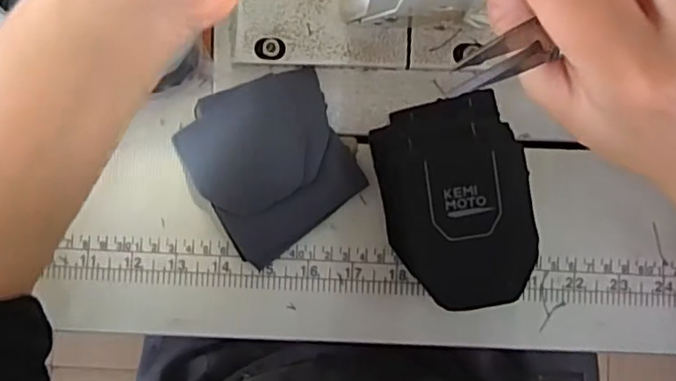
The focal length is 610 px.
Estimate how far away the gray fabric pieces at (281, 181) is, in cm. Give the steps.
Edge pixels: (200, 98), (279, 257)
Real size ≈ 10.1 cm
Size in pixels = √((279 - 200)² + (257 - 98)²) = 178 px
Distance = focal length × real size / size in pixels = 610 × 10.1 / 178 = 34.6 cm
